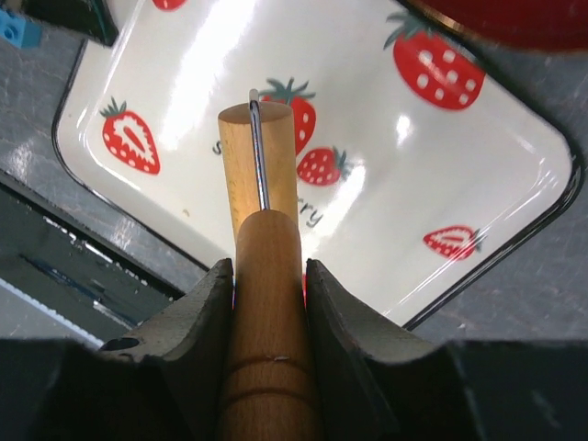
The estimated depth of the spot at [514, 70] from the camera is 27.1 cm.
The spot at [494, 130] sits 28.6 cm from the camera.
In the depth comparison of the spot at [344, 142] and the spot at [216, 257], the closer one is the spot at [344, 142].
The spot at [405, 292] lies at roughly 35.8 cm from the camera.
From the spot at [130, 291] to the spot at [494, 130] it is 36.9 cm.
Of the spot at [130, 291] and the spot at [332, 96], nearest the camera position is the spot at [332, 96].
